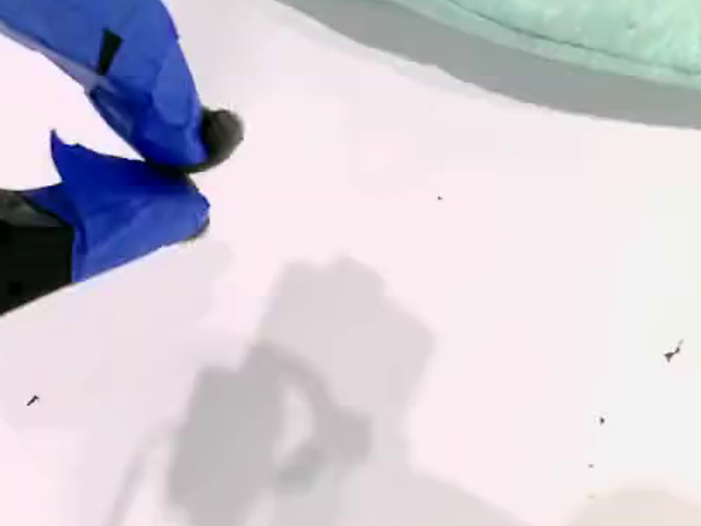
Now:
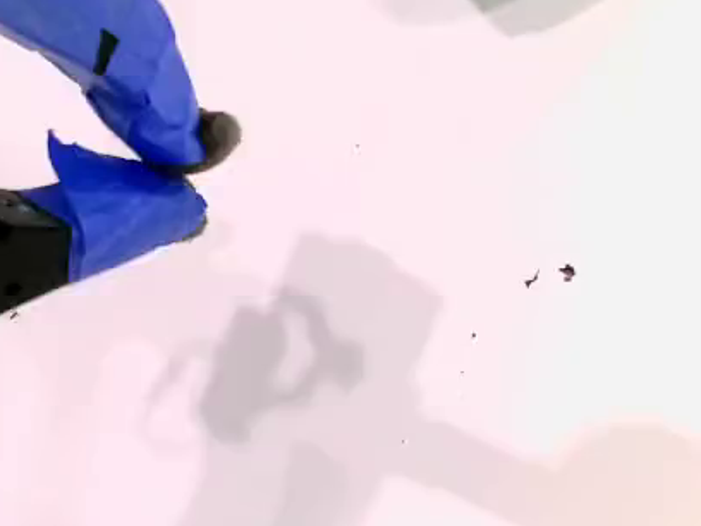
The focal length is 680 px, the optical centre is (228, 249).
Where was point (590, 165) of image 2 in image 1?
[698, 254]
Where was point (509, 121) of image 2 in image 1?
[598, 204]
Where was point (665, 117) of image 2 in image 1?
out of view
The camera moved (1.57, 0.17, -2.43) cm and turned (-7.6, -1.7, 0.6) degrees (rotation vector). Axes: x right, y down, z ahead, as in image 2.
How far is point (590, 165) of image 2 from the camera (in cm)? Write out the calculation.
Match in image 1: (698, 254)
Lens distortion: small
Corrected for the turn = (698, 254) rotated by (7.6, 1.7, -0.6) degrees = (732, 157)
Disparity in x = 732 − 590 = 142 px
Pixels from centre = 732 − 228 = 504 px
Depth = (focal length × move right − pixels from centre × move ahead) / disparity = (680 × 1.57 − 504 × (-2.43)) / 142 = (1067.6 − (-1224.72)) / 142 = 2292.32 / 142 = 16.1 cm
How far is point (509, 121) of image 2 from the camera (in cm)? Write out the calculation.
Match in image 1: (598, 204)
Lens distortion: small
Corrected for the turn = (598, 204) rotated by (7.6, 1.7, -0.6) degrees = (631, 106)
Disparity in x = 631 − 509 = 122 px
Pixels from centre = 631 − 228 = 403 px
Depth = (focal length × move right − pixels from centre × move ahead) / disparity = (680 × 1.57 − 403 × (-2.43)) / 122 = (1067.6 − (-979.29)) / 122 = 2046.89 / 122 = 16.8 cm
